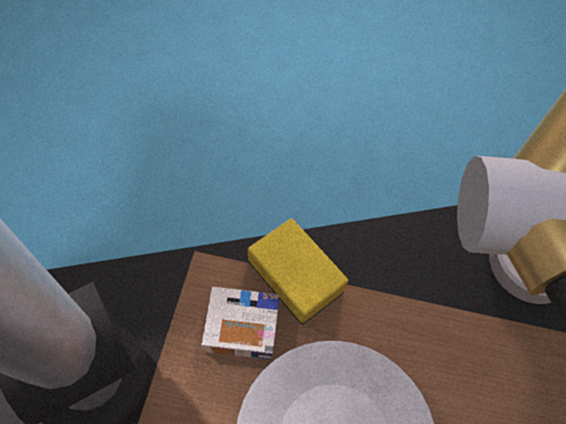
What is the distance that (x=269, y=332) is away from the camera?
697 mm

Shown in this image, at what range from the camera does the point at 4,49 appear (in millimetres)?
1823

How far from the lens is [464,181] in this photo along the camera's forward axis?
0.551 meters

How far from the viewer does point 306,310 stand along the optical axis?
0.700 meters

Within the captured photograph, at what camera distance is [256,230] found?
155.7 centimetres

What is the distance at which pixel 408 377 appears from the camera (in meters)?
0.687

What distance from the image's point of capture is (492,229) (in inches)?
19.25

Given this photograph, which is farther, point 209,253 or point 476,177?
point 209,253

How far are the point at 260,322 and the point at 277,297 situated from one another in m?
0.038

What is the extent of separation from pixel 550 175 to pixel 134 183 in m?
1.281

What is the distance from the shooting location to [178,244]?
60.22 inches

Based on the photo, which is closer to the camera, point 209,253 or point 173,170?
point 209,253

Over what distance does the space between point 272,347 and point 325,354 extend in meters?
0.064

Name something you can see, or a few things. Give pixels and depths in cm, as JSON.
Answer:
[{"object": "box", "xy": [240, 323], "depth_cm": 70.0}, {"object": "sponge", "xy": [297, 270], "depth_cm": 72.4}]

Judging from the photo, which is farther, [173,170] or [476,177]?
[173,170]

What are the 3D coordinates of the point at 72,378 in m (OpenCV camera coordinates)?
(-0.184, 0.146, 0.525)

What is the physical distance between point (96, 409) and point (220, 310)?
171 mm

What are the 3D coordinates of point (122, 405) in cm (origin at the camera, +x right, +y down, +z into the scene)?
(-17.3, 20.8, 64.5)
